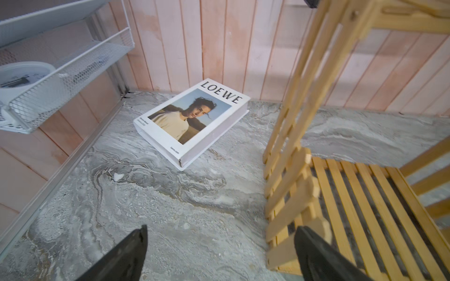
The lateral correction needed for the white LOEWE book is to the left.
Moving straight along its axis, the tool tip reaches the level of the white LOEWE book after 292 mm.
